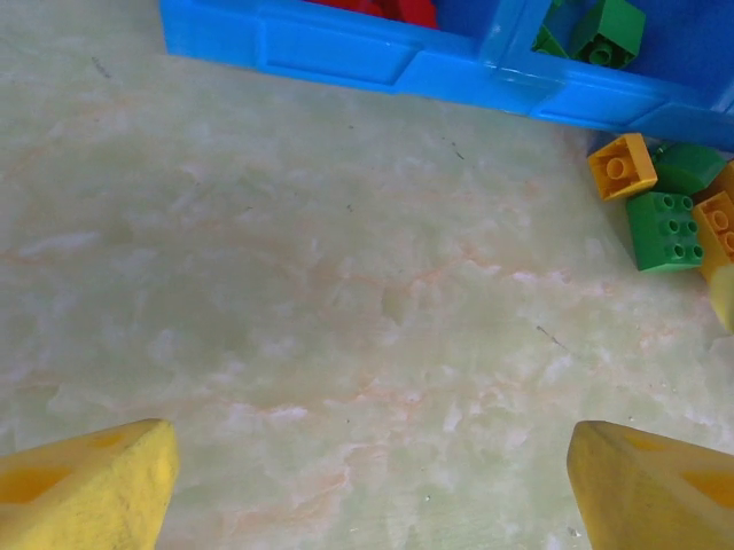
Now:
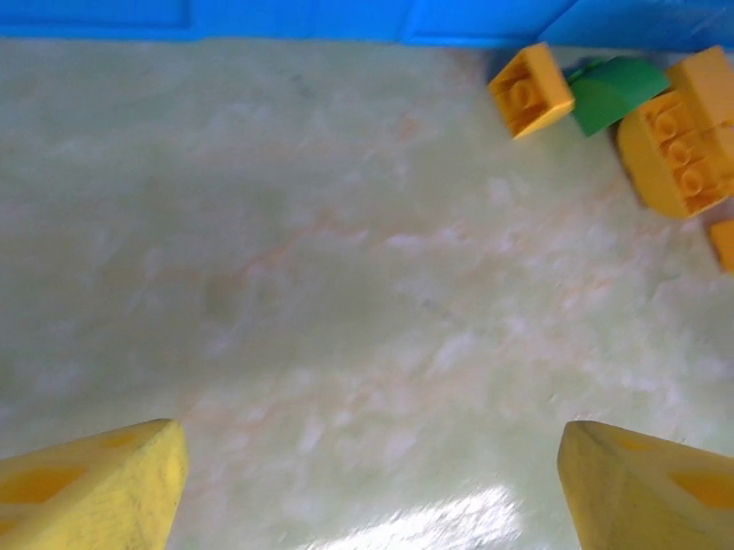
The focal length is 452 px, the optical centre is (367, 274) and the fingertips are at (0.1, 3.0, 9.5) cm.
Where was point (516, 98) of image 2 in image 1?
[611, 170]
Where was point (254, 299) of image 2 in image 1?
[416, 306]
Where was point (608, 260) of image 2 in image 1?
[675, 314]
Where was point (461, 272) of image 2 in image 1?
[565, 307]
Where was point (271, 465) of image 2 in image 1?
[422, 438]
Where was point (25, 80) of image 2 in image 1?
[272, 123]
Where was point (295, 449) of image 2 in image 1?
[440, 428]
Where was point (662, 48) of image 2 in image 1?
[718, 146]
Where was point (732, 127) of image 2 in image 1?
out of view
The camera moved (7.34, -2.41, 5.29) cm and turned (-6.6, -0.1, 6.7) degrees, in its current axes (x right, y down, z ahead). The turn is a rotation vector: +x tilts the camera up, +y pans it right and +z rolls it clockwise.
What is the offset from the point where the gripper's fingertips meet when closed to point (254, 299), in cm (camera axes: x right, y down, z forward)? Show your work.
Match in image 1: (416, 306)
Lens distortion: small
Without the rotation = (416, 306) rotated by (6.6, 0.1, -6.7) degrees = (417, 248)
Parallax in x = 417 − 254 = 163 px
Pixels from centre = 417 − 367 = 50 px
Depth = (focal length × move right − pixels from centre × move ahead) ÷ parallax = (452 × 7.34 − 50 × 5.29) ÷ 163 = (3317.68 − 264.5) ÷ 163 = 3053.18 ÷ 163 = 18.7 cm
Right of the camera = (x − centre x) × depth ÷ focal length = (254 − 367) × 18.7 ÷ 452 = -4.7 cm
Down from the camera = (y − centre y) × depth ÷ focal length = (299 − 274) × 18.7 ÷ 452 = 1.0 cm
Offset = (right, down, depth) − fingertips = (-4.7, 1.0, 18.7) − (0.1, 3.0, 9.5) = (-4.8, -2.0, 9.2) cm
If I closed now, would that point be between the fingertips? no
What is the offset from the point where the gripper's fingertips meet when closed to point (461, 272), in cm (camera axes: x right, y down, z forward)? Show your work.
Match in image 1: (565, 307)
Lens distortion: small
Without the rotation = (565, 307) rotated by (6.6, 0.1, -6.7) degrees = (566, 232)
Parallax in x = 566 − 461 = 105 px
Pixels from centre = 566 − 367 = 199 px
Depth = (focal length × move right − pixels from centre × move ahead) ÷ parallax = (452 × 7.34 − 199 × 5.29) ÷ 105 = (3317.68 − 1052.71) ÷ 105 = 2264.97 ÷ 105 = 21.6 cm
Right of the camera = (x − centre x) × depth ÷ focal length = (461 − 367) × 21.6 ÷ 452 = 4.5 cm
Down from the camera = (y − centre y) × depth ÷ focal length = (272 − 274) × 21.6 ÷ 452 = -0.1 cm
Offset = (right, down, depth) − fingertips = (4.5, -0.1, 21.6) − (0.1, 3.0, 9.5) = (4.4, -3.1, 12.1) cm
If I closed now, would that point be between the fingertips? no
